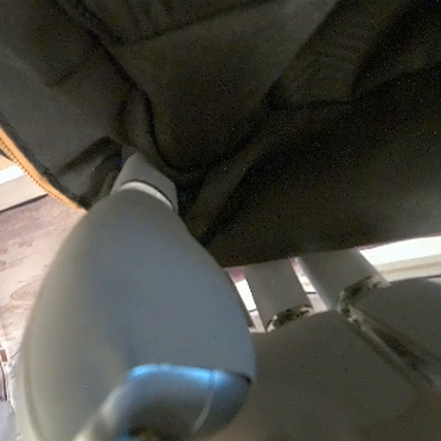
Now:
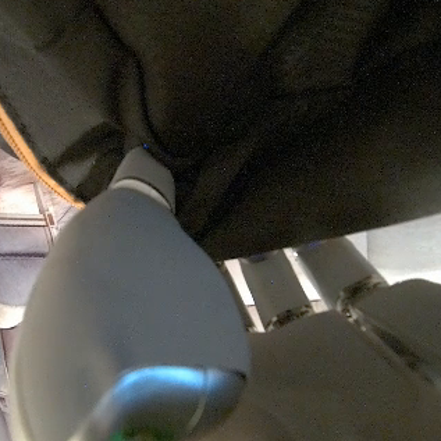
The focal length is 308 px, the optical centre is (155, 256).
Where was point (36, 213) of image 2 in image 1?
out of view
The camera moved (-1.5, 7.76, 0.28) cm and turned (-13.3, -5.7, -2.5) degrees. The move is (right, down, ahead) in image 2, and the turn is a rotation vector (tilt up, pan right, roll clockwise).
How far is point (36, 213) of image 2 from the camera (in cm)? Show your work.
Same point in image 1: out of view, so can't triangulate
Depth by eye: about 54.6 cm
